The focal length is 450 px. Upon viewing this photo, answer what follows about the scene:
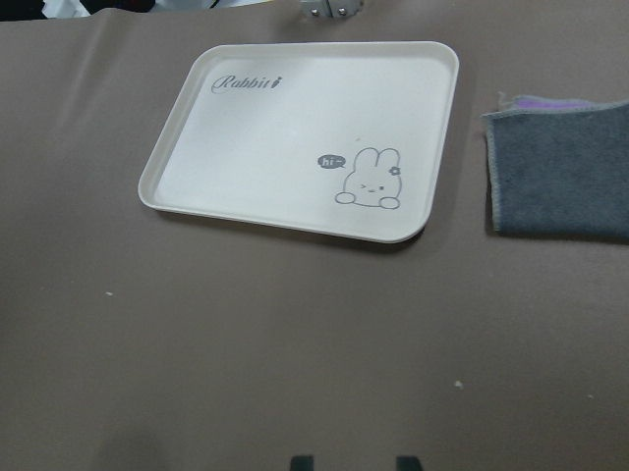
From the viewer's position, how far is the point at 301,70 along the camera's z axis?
50.4cm

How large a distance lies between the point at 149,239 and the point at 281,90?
0.213m

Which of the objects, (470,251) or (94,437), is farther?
(94,437)

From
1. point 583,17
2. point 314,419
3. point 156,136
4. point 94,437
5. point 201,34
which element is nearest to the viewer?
point 314,419

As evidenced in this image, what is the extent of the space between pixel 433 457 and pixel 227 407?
0.163 metres

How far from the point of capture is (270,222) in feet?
1.390

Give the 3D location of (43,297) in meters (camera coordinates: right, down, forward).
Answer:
(-0.284, 0.067, 0.474)

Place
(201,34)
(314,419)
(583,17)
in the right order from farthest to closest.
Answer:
(201,34) > (583,17) > (314,419)

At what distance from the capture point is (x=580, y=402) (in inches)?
11.85

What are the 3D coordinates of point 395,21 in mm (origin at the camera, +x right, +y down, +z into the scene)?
(87, -234, 497)

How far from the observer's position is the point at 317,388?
35.5 centimetres

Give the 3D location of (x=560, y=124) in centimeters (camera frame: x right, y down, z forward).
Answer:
(20.5, -9.2, 38.0)

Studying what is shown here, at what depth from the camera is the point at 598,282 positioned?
0.329m

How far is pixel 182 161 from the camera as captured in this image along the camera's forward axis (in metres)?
0.498

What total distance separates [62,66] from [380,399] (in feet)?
2.068

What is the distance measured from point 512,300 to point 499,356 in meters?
0.043

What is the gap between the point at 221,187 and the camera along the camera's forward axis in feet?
1.529

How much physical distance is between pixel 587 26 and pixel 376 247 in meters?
0.291

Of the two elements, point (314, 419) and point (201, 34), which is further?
point (201, 34)

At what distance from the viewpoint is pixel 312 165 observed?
445mm

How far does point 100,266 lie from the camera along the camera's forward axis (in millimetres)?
470

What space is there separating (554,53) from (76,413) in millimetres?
547
